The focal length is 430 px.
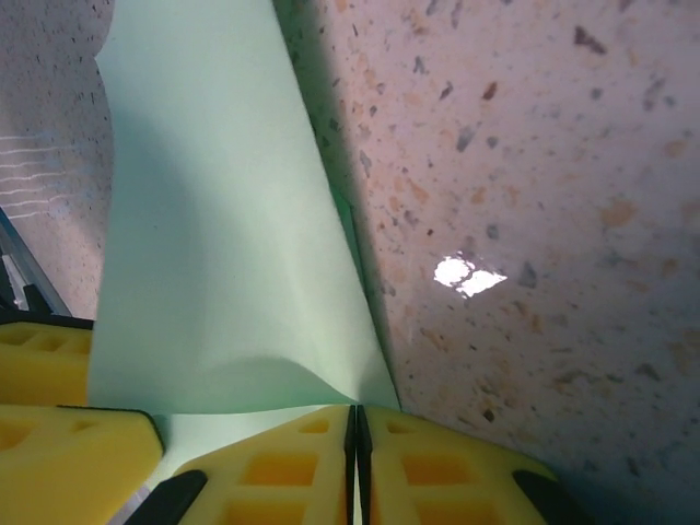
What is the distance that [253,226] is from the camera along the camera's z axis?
96mm

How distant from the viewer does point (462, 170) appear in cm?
6.1

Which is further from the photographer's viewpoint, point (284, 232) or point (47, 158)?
point (47, 158)

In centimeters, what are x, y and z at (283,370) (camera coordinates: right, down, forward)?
(-1.6, 2.5, 10.3)

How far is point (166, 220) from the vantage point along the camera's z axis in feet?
0.38

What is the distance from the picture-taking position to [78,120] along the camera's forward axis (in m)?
0.19

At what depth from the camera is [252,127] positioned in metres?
0.09

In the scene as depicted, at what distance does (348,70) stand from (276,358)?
0.217ft

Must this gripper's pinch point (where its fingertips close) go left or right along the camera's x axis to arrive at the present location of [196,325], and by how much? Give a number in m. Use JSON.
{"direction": "left", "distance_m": 0.045}

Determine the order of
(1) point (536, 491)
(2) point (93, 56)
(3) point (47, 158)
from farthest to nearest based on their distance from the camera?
(3) point (47, 158)
(2) point (93, 56)
(1) point (536, 491)

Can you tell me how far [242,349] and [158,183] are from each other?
1.97 inches

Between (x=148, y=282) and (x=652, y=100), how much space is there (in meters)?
0.12

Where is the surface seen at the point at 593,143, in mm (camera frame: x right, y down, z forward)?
(28, -14, 49)

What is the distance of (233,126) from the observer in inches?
3.59

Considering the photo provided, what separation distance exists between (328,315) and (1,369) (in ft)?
0.32

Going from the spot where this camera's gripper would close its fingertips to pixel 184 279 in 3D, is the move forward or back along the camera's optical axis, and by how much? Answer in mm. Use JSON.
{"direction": "forward", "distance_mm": 25}

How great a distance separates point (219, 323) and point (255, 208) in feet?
0.12

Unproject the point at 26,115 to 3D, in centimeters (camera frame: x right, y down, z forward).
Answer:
(-19.7, -9.2, 25.7)

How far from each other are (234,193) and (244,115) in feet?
0.06

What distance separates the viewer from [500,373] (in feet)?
0.22

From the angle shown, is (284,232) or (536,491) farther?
(284,232)

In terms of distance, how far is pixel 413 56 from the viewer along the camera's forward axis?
62mm

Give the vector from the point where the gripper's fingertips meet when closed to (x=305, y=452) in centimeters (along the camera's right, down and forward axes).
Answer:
(-0.9, -0.5, -2.4)

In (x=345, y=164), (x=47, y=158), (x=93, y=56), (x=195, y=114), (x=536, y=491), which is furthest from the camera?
(x=47, y=158)

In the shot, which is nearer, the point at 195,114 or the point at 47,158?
the point at 195,114

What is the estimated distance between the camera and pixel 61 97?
196 millimetres

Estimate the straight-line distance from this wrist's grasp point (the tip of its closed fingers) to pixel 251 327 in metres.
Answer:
0.04
